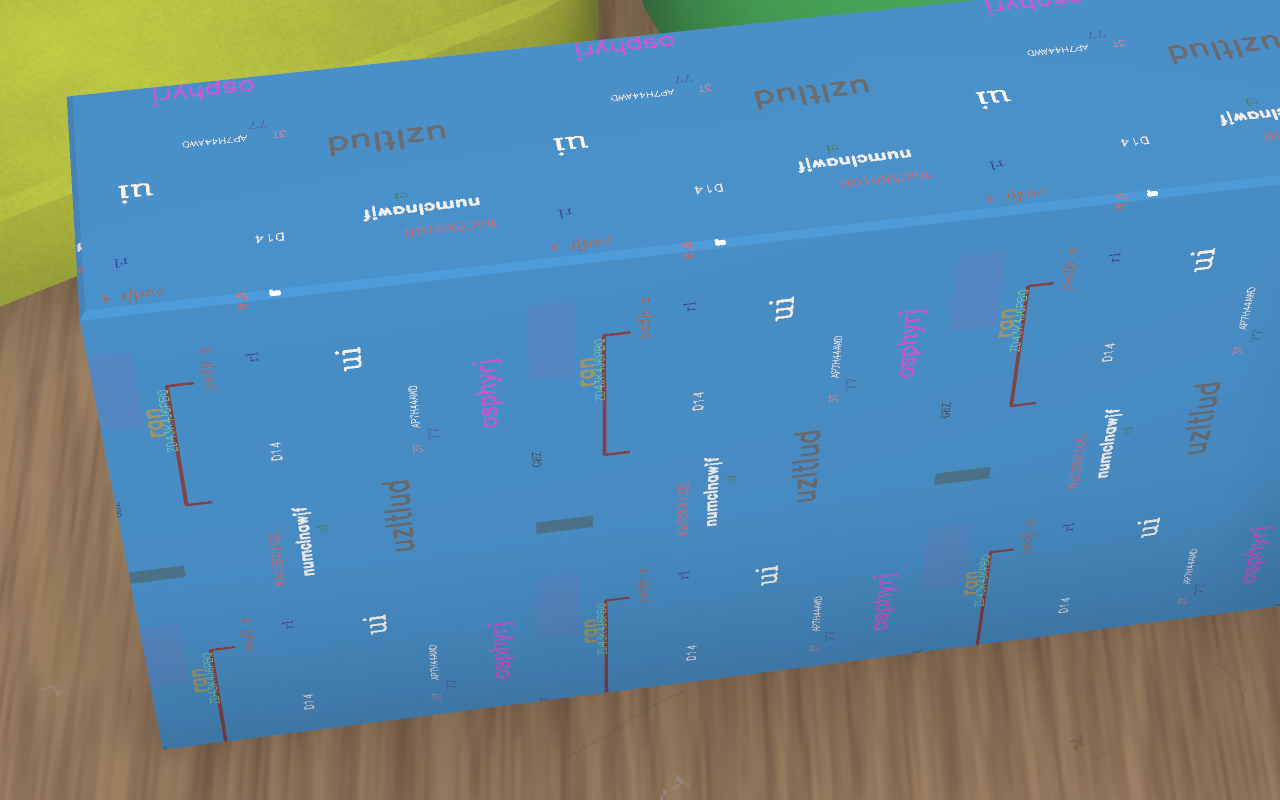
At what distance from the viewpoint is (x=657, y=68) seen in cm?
40.5

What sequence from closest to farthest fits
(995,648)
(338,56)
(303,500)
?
(303,500) → (995,648) → (338,56)

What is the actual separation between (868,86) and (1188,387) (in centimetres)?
6.1

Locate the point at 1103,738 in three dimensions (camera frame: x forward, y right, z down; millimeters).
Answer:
(447, 66, 48)

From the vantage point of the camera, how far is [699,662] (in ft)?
1.47

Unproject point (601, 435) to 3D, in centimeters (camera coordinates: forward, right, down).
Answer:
(40.8, -0.5, 0.5)

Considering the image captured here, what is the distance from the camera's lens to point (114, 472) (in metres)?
0.40

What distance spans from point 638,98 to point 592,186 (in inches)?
0.67

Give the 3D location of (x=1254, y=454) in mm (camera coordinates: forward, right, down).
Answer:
(433, 85, 8)

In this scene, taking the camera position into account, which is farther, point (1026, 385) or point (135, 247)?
point (1026, 385)

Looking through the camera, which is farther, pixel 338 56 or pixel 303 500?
pixel 338 56

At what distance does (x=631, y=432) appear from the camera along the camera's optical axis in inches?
16.09

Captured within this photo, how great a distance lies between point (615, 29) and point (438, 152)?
0.15 m

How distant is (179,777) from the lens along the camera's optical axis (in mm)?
442

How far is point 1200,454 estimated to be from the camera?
432 millimetres

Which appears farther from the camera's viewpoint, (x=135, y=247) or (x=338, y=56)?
(x=338, y=56)

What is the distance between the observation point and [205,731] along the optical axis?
0.44 meters

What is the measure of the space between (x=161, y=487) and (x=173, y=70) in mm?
149

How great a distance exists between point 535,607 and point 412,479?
34 millimetres

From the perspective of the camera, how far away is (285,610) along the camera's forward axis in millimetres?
425

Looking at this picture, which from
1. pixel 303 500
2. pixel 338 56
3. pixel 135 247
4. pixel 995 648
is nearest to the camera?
pixel 135 247

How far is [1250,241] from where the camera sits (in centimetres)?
40.0

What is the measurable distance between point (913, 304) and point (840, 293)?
10 mm
